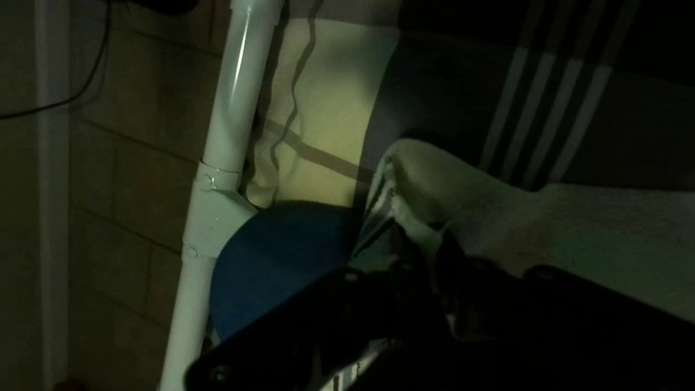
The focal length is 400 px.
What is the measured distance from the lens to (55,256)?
137.3 cm

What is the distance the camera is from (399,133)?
199 millimetres

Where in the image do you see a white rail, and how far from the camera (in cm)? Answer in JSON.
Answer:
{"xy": [222, 130], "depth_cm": 27.8}

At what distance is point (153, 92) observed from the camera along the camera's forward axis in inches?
43.17

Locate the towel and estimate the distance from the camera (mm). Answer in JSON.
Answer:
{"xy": [488, 217], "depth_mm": 167}

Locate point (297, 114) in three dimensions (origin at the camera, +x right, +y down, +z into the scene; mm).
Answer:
(-33, -53, 251)

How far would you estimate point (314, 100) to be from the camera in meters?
0.232

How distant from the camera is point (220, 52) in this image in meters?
0.993

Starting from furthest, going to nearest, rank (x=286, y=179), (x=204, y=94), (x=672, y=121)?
(x=204, y=94)
(x=286, y=179)
(x=672, y=121)

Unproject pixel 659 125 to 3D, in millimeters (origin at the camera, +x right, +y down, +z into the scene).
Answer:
(119, -28, 153)

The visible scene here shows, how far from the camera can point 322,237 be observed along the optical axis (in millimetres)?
221

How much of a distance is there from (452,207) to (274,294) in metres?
0.126

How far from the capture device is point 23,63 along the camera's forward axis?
3.537 ft

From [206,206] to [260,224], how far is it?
0.072 m

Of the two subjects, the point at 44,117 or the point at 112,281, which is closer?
the point at 44,117

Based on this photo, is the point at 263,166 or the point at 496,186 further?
the point at 263,166

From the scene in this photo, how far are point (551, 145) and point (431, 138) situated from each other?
52 millimetres

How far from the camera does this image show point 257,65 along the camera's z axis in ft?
0.888

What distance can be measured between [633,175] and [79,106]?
1424 mm
